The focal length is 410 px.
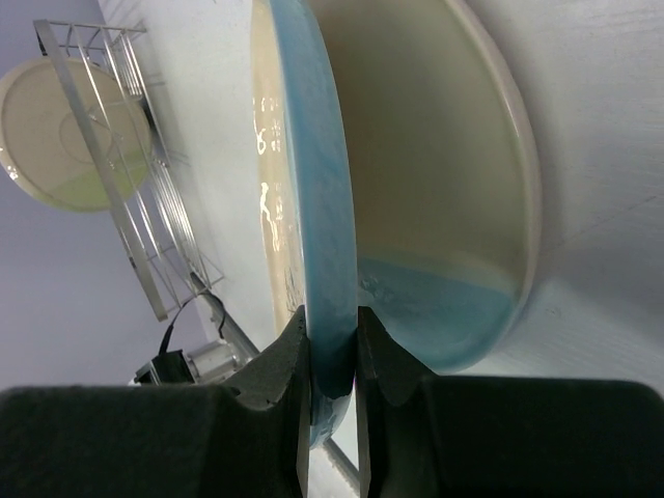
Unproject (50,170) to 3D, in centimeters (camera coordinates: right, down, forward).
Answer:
(-36.6, -10.4, 51.5)

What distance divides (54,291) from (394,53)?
36.74 inches

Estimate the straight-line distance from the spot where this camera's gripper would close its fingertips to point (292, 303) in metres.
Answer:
0.08

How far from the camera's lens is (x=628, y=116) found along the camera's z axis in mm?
105

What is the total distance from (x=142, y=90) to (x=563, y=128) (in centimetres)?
66.6

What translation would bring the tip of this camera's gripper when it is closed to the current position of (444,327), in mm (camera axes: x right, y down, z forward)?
(49, 10, 30)

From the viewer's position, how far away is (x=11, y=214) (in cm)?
76.3

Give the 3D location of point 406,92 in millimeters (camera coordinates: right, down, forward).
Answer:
(26, -61, 155)

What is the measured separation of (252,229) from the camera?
42.3 centimetres

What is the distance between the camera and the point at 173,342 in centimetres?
102.5

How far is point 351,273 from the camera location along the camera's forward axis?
107mm

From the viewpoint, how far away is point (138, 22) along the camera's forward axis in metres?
0.52

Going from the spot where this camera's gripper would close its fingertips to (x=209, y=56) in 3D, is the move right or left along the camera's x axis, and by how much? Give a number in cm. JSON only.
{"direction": "left", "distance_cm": 10.9}

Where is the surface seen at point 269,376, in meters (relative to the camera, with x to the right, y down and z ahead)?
(-0.014, 0.025, 0.083)

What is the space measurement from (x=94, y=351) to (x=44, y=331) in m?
0.11

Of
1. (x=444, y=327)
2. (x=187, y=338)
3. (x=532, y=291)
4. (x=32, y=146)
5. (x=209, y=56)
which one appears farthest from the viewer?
(x=187, y=338)

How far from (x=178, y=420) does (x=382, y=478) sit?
0.04 metres

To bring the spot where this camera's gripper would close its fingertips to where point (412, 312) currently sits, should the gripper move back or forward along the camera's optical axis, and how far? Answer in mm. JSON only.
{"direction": "forward", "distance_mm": 44}

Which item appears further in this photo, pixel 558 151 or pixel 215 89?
pixel 215 89

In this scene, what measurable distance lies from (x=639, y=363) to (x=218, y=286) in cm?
67.2

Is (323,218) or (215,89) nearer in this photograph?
(323,218)

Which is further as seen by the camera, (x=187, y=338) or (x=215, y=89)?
(x=187, y=338)

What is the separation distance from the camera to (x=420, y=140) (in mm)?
158

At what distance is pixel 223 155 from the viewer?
416mm

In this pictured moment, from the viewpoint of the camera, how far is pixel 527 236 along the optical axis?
0.451 feet

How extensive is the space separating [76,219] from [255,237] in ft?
1.99

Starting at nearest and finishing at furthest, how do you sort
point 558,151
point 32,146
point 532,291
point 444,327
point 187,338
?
point 558,151 < point 532,291 < point 444,327 < point 32,146 < point 187,338
